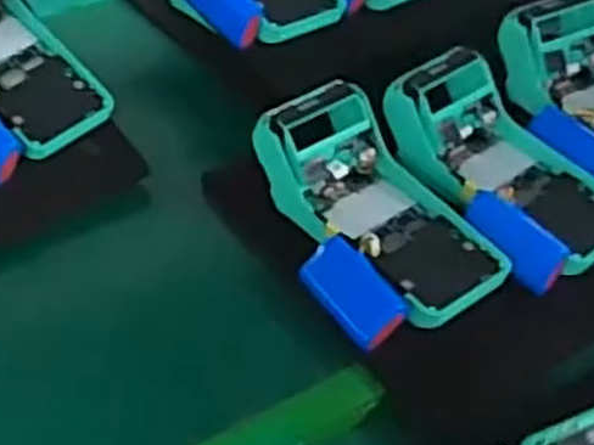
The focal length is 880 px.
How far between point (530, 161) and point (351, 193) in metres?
0.130

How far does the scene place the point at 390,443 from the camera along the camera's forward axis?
0.475 metres

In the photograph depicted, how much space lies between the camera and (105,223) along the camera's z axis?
608 millimetres

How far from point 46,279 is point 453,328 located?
0.272 meters

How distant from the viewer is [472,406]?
1.592ft

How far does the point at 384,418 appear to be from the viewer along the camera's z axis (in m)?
0.490

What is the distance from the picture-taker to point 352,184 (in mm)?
602

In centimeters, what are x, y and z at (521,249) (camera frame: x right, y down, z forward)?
(13.6, 1.8, 54.4)

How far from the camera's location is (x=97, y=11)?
77.1 centimetres

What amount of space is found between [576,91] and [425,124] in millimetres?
173

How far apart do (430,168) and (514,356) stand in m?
0.141

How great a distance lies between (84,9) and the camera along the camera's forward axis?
0.766 m

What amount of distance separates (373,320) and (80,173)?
0.232 metres

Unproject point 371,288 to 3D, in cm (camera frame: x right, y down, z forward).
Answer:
(4.3, 3.9, 51.3)

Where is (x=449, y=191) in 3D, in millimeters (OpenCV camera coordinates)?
(98, -19, 575)

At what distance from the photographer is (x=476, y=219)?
0.561 metres

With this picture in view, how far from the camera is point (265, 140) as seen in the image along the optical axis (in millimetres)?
564
